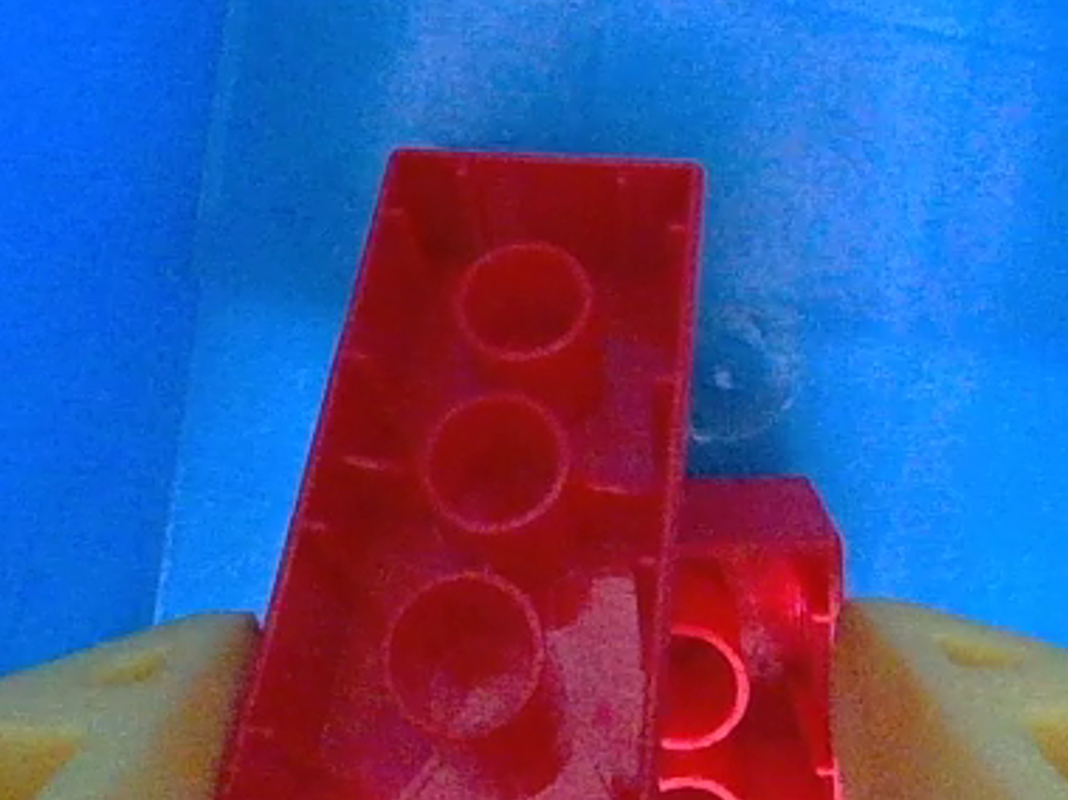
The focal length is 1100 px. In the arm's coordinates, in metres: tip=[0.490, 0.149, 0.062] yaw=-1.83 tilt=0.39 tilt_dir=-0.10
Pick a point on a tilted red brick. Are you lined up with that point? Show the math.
Tilted red brick: at (483, 528)
Where the gripper would land: (551, 660)
Error right in the picture ≈ -0.005 m
Error up in the picture ≈ 0.014 m
Picture right, in the arm's axes = (cos(yaw), sin(yaw)) = (cos(-1.83), sin(-1.83)) = (-0.256, -0.967)
Picture up, in the arm's axes = (-sin(yaw), cos(yaw)) = (0.967, -0.256)
Move = error right × picture right + error up × picture up = -0.005 × (-0.256, -0.967) + 0.014 × (0.967, -0.256) = (0.015, 0.001) m
Goal = tip + move = (0.490, 0.149) + (0.015, 0.001) = (0.505, 0.150) m
Length of the move = √(0.015² + 0.001²) = 0.015 m
Lined up (within 0.02 m)? 0.015 < 0.02, so yes
